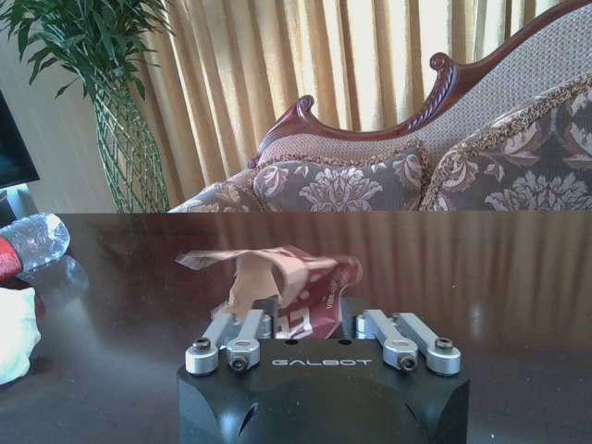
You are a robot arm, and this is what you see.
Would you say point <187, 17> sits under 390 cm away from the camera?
Yes.
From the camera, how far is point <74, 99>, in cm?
Approximately 253.3 cm.
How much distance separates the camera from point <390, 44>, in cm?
Approximately 186.8 cm.
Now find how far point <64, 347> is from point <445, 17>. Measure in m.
Approximately 2.006 m.
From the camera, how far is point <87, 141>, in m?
Approximately 2.623 m.
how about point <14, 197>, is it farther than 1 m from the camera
Yes.
